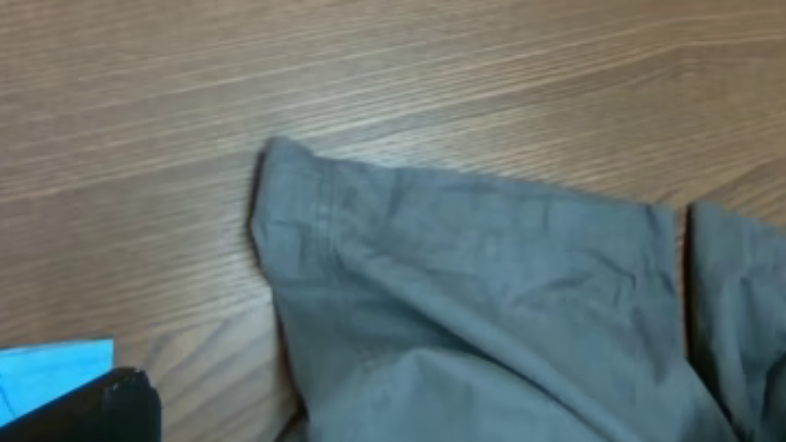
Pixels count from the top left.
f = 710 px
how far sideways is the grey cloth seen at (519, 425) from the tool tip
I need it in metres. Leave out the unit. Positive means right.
0.012
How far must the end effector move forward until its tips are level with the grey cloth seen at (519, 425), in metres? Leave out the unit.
0.241
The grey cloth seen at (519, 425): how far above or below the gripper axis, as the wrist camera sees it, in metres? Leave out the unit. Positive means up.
-0.260
